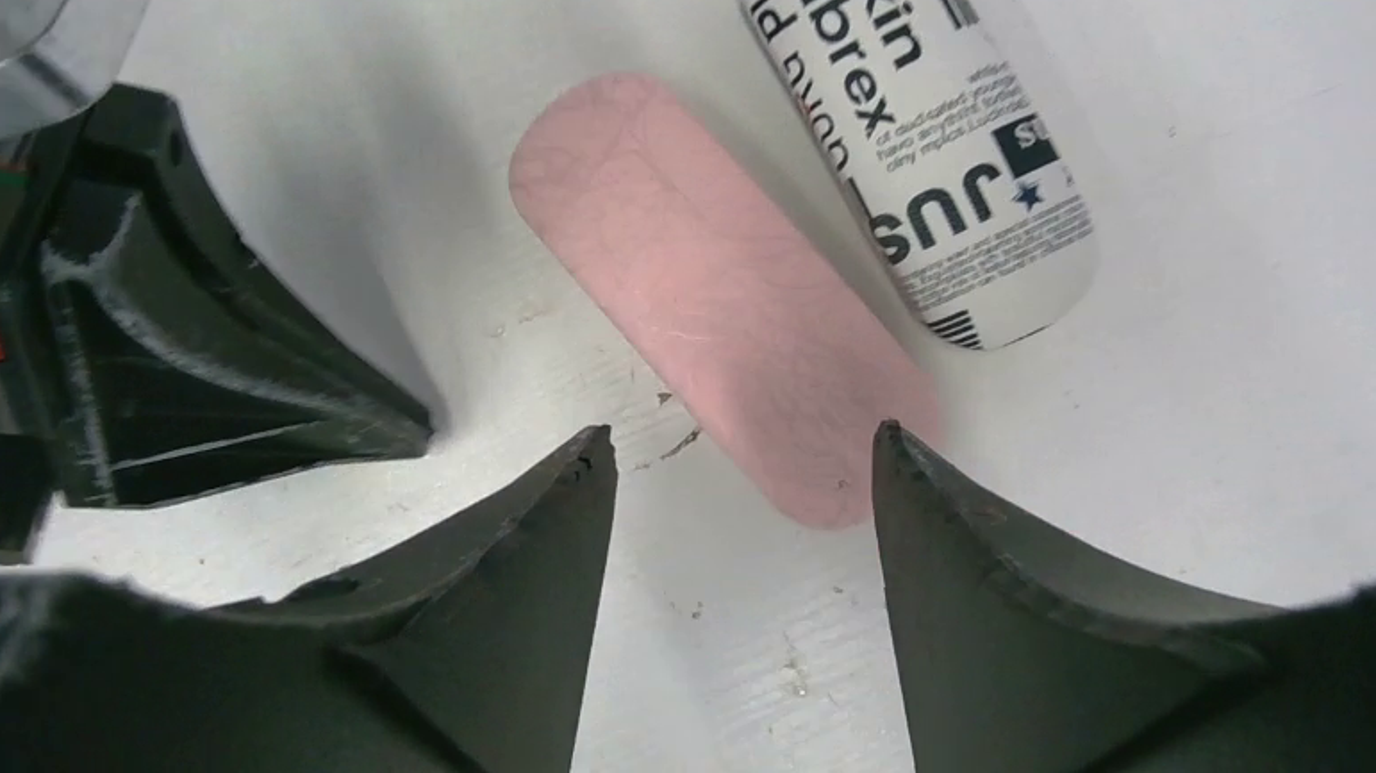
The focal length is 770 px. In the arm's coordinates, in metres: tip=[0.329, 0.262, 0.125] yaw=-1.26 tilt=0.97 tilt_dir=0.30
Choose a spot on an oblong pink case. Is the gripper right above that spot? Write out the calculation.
Oblong pink case: at (707, 281)
Where the gripper would land: (728, 421)
Gap right in the picture ≈ -0.006 m
Gap up in the picture ≈ 0.043 m
Picture right, in the arm's axes = (cos(yaw), sin(yaw)) = (cos(-1.26), sin(-1.26)) = (0.306, -0.952)
Picture up, in the arm's axes = (-sin(yaw), cos(yaw)) = (0.952, 0.306)
Move = gap right × picture right + gap up × picture up = -0.006 × (0.306, -0.952) + 0.043 × (0.952, 0.306) = (0.039, 0.019) m
Goal = tip + move = (0.329, 0.262) + (0.039, 0.019) = (0.368, 0.281) m
Length of the move = √(0.039² + 0.019²) = 0.043 m
Lined up (within 0.02 m)? 0.043 ≥ 0.02, so no
